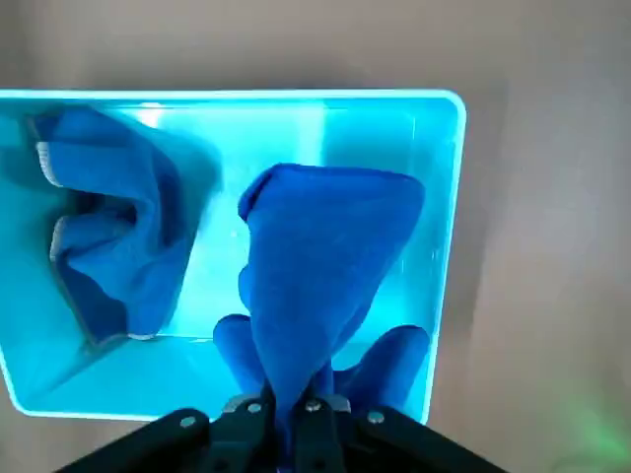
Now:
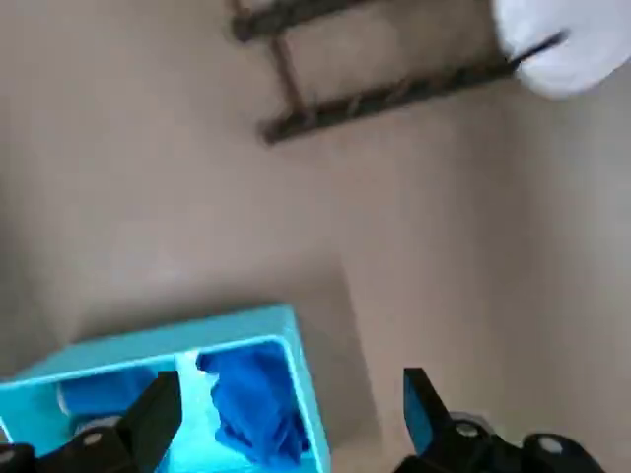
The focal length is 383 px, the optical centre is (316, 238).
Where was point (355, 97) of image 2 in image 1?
out of view
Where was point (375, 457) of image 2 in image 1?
[453, 361]
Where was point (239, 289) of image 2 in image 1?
[346, 72]
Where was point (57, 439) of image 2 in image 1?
[29, 231]
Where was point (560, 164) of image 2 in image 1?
out of view
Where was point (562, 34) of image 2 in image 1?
out of view
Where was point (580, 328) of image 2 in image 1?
out of view
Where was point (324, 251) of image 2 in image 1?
[493, 39]
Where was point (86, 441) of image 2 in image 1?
on the gripper
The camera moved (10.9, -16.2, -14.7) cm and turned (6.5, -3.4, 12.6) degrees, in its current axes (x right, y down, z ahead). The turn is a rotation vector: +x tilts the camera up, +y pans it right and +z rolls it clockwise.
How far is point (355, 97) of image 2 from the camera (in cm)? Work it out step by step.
Match in image 1: out of view, so can't triangulate
Depth ≈ 40.2 cm
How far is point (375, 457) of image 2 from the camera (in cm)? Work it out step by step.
Match in image 1: (453, 361)
Lens distortion: small
With the camera's turn undone = (453, 361) rotated by (-6.5, 3.4, -12.6) degrees = (516, 376)
Shift in x = 516 - 375 = 141 px
Pixels from centre = 516 - 316 = 200 px
Depth = (focal length · move right - pixels from centre · move ahead) / shift = (383 · 10.9 - 200 · (-14.7)) / 141 = (4174.7 - (-2940)) / 141 = 7114.7 / 141 = 50.5 cm
